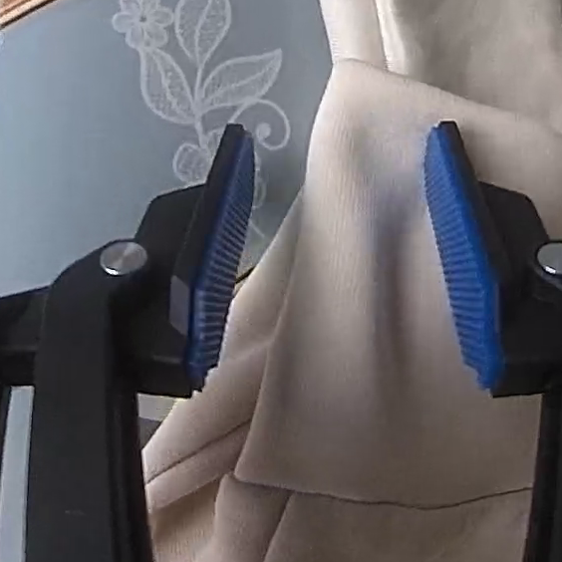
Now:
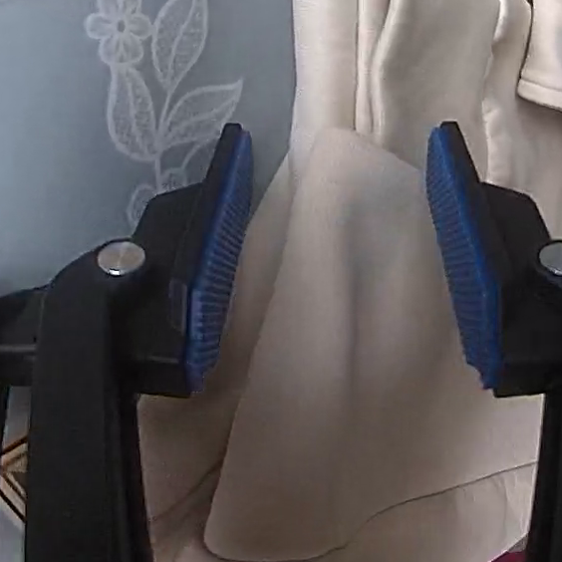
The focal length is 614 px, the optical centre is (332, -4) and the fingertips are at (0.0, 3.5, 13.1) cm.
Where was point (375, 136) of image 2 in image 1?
[403, 72]
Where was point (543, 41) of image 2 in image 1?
out of view
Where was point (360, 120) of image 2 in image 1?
[389, 59]
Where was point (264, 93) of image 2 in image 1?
[305, 57]
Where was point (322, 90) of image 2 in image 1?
[347, 38]
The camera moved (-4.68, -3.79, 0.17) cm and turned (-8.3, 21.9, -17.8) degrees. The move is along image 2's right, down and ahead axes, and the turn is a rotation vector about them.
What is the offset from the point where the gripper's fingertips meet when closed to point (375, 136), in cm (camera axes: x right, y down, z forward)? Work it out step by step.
Same point in image 1: (403, 72)
Lens distortion: small
Corrected for the turn = (403, 72) rotated by (8.3, -21.9, 17.8) degrees = (154, -35)
Disparity in x = 154 - 375 = -221 px
Pixels from centre = 154 - 332 = -178 px
Depth = (focal length * move right - pixels from centre * move ahead) / disparity = (614 * (-4.68) - (-178) * 0.17) / (-221) = (-2873.52 - (-30.26)) / (-221) = -2843.26 / (-221) = 12.9 cm
Right of the camera = (x - centre x) * depth / focal length = (375 - 332) * 12.9 / 614 = 0.9 cm
Down from the camera = (y - centre y) * depth / focal length = (136 - (-4)) * 12.9 / 614 = 2.9 cm
Offset = (right, down, depth) - fingertips = (0.9, 2.9, 12.9) - (0.0, 3.5, 13.1) = (0.9, -0.6, -0.2) cm
Between the fingers? yes
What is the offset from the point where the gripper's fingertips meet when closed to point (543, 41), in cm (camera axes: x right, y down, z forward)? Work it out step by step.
Same point in image 1: out of view, so can't triangulate
Estimated depth ~ 24.1 cm
Right of the camera ~ 8.7 cm
Down from the camera ~ 1.9 cm
Offset = (right, down, depth) - fingertips = (8.7, 1.9, 24.1) - (0.0, 3.5, 13.1) = (8.7, -1.6, 11.0) cm
Between the fingers? no
